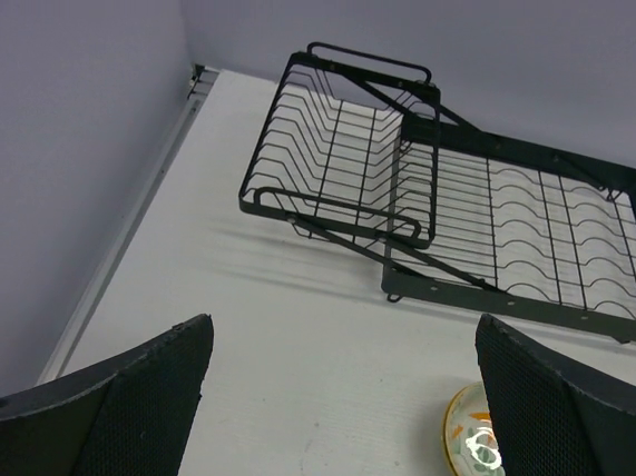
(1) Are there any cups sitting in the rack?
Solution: No, the rack is empty.
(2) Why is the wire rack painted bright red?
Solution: The wire rack isn't red; it's black.
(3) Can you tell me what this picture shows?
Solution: A black wire rack stands on a pale surface against grey walls, with a round patterned dish partly visible near the dark gripper fingers.
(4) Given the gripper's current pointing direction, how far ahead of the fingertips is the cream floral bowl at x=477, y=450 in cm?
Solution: 8.1
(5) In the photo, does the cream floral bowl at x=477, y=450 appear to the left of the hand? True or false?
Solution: False
